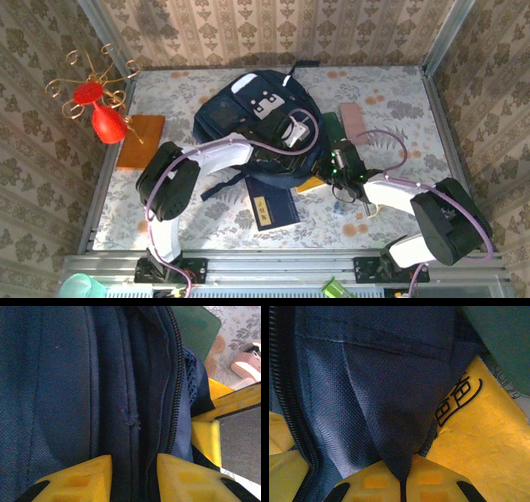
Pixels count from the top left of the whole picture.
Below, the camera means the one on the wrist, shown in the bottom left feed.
I'd like the distance from the camera to pixel [126, 364]. Answer in centimeters. Number only. -> 9.6
I'd like the distance from the camera to pixel [81, 485]. Answer in centimeters. Number only. -> 6.8
I'd like the distance from the camera to the zip near [179, 379]. Answer in centimeters. Number only. -> 8.6
I'd like the distance from the camera to pixel [86, 325]. Answer in centimeters. Number only. -> 9.1
I'd like the distance from the camera to pixel [173, 449]. Answer in centimeters. Number only. -> 8.9
